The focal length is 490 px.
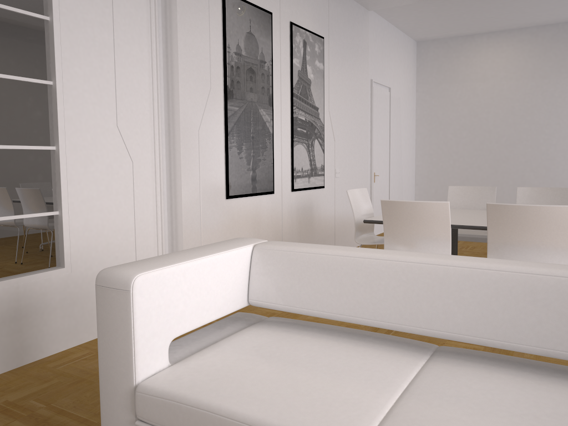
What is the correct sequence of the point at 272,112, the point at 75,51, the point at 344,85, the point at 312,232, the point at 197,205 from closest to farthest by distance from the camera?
the point at 75,51, the point at 197,205, the point at 272,112, the point at 312,232, the point at 344,85

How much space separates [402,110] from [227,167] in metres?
5.55

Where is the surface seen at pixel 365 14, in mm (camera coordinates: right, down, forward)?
(1136, -2635, 6874)

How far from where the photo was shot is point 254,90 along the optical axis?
4.59 metres

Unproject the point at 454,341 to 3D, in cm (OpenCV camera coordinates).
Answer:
(113, 92, 325)

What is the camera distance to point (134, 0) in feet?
11.7

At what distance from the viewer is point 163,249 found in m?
3.85

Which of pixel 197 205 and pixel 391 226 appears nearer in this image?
pixel 391 226

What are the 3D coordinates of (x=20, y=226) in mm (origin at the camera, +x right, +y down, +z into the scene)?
(-1574, 143, 2940)

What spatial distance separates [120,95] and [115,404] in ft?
7.98

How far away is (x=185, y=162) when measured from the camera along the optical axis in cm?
385

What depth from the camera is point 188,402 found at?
1423mm

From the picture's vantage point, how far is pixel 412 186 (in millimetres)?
9698

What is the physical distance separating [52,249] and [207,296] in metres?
1.75

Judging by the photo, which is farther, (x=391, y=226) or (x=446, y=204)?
(x=391, y=226)

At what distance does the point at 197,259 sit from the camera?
1792 millimetres

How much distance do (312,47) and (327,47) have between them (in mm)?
432

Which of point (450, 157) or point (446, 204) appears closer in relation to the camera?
point (446, 204)

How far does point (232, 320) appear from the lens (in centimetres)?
217

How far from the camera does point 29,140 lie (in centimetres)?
297

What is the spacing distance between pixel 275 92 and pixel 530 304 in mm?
3802

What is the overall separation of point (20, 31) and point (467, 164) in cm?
811

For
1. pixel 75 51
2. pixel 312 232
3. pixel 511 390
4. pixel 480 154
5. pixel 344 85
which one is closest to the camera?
pixel 511 390
